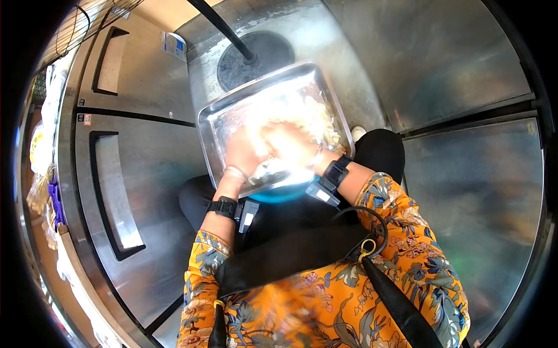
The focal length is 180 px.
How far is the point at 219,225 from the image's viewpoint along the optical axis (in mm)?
301

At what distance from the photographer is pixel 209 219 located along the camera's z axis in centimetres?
30.5

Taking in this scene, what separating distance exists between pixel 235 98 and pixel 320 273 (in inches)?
19.60

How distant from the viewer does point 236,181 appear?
33.8cm

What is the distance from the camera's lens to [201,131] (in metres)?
0.477

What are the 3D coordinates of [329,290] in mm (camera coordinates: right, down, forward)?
(51, 134, 178)

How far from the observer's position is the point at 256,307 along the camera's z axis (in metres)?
0.171

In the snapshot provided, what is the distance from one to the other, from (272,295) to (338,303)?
0.080m

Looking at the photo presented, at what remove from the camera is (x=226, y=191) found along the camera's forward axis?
32.6 cm

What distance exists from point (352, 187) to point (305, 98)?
27.1 cm

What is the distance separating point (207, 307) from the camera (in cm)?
19.2

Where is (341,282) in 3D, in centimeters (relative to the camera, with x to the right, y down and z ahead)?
(6.4, 12.3, 17.8)

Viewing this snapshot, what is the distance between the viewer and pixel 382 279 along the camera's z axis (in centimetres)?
14.8

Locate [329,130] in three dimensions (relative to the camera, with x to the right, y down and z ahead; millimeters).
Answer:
(111, -123, 441)

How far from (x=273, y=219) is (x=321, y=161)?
170 millimetres

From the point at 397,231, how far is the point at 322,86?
384 mm

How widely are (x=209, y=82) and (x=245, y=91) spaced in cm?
58.6

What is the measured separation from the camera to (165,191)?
0.469 m
